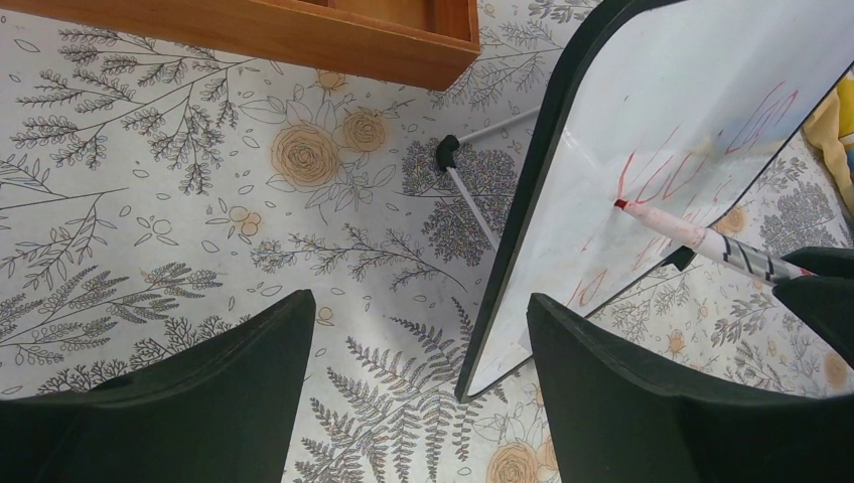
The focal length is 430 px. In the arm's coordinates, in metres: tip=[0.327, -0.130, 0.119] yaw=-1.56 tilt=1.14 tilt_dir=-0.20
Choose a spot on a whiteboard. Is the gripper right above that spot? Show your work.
Whiteboard: at (666, 125)
Going straight down, the gripper lands at: (345, 317)
Error right in the image ≈ 0.065 m
Error up in the image ≈ 0.054 m
Image right, in the arm's axes = (cos(yaw), sin(yaw)) = (cos(-1.56), sin(-1.56)) = (0.011, -1.000)
Image up, in the arm's axes = (-sin(yaw), cos(yaw)) = (1.000, 0.011)
Move = error right × image right + error up × image up = 0.065 × (0.011, -1.000) + 0.054 × (1.000, 0.011) = (0.055, -0.064) m
New position = tip + move = (0.327, -0.130) + (0.055, -0.064) = (0.382, -0.194) m
Distance to move = √(0.055² + (-0.064)²) = 0.084 m
Lined up (within 0.02 m)? 0.084 ≥ 0.02, so no
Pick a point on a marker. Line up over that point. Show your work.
Marker: at (769, 269)
Going straight down, the gripper lands at: (345, 317)
Error right in the image ≈ 0.108 m
Error up in the image ≈ 0.010 m
Image right, in the arm's axes = (cos(yaw), sin(yaw)) = (cos(-1.56), sin(-1.56)) = (0.011, -1.000)
Image up, in the arm's axes = (-sin(yaw), cos(yaw)) = (1.000, 0.011)
Move = error right × image right + error up × image up = 0.108 × (0.011, -1.000) + 0.010 × (1.000, 0.011) = (0.011, -0.108) m
New position = tip + move = (0.327, -0.130) + (0.011, -0.108) = (0.338, -0.238) m
Distance to move = √(0.011² + (-0.108)²) = 0.109 m
Lined up before moving (within 0.02 m)? 0.109 ≥ 0.02, so no
